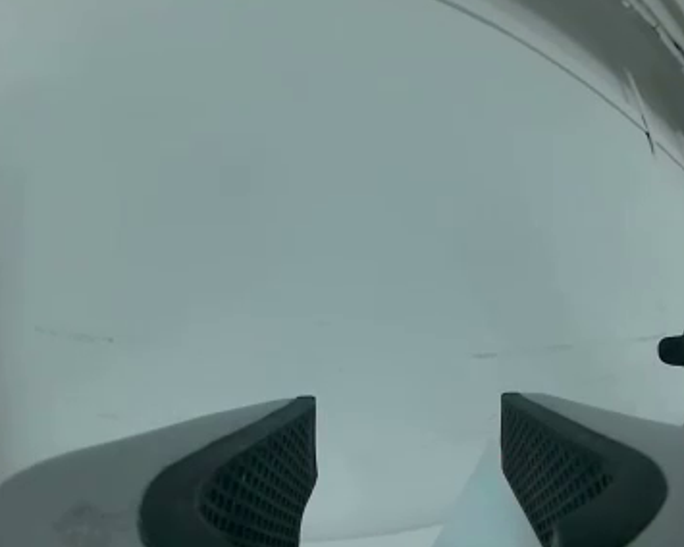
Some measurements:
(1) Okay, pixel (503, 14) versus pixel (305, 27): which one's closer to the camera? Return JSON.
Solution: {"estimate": "pixel (305, 27)"}
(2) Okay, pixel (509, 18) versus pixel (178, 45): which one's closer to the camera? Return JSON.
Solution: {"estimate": "pixel (178, 45)"}
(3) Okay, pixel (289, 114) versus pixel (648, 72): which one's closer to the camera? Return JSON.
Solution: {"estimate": "pixel (289, 114)"}
